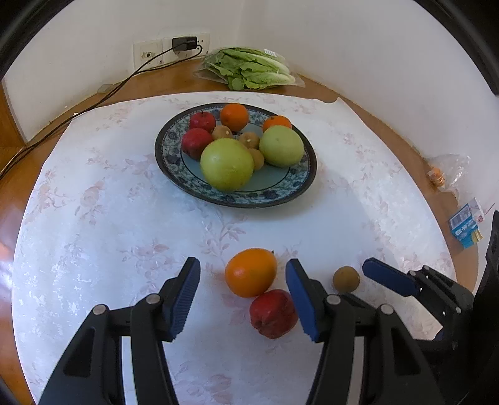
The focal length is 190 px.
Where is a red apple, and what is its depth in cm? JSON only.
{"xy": [273, 312], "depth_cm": 10.2}
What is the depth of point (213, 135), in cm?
18.2
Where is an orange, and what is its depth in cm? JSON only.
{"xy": [252, 270], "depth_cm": 11.5}
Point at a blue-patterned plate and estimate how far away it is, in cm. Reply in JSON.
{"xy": [273, 186], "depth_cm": 18.4}
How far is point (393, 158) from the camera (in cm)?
28.1
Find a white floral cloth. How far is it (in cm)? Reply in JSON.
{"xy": [108, 228], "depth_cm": 13.8}
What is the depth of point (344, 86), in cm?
44.1
